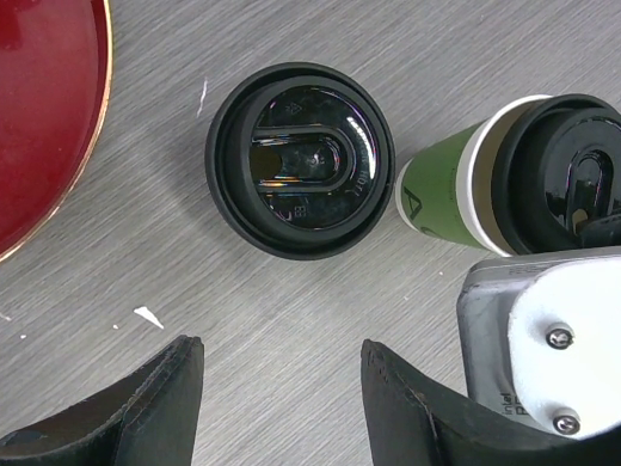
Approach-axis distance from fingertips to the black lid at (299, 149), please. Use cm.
9.4 centimetres.

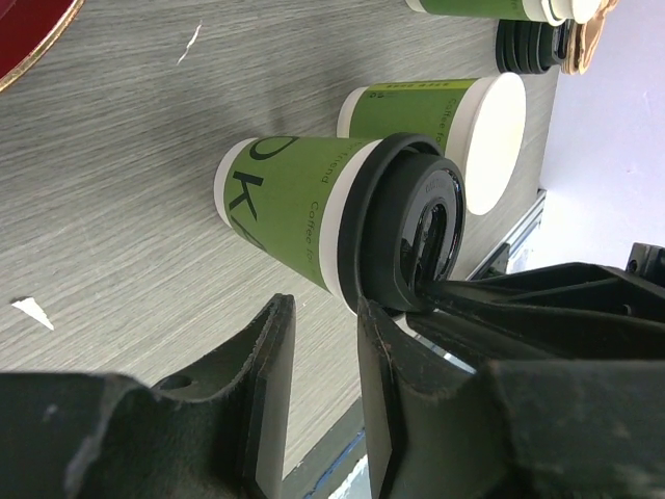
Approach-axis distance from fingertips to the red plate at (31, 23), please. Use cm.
6.9 centimetres.

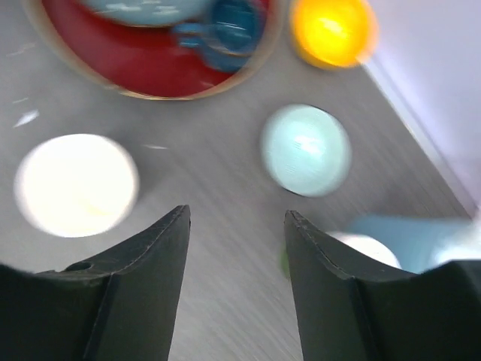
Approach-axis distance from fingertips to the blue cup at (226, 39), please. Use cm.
29.5 centimetres.

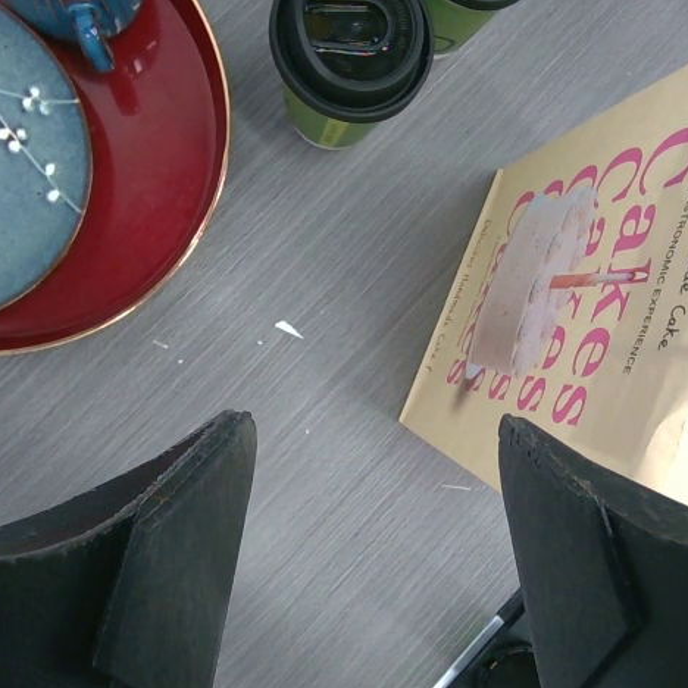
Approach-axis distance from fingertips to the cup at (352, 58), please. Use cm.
22.5 centimetres.

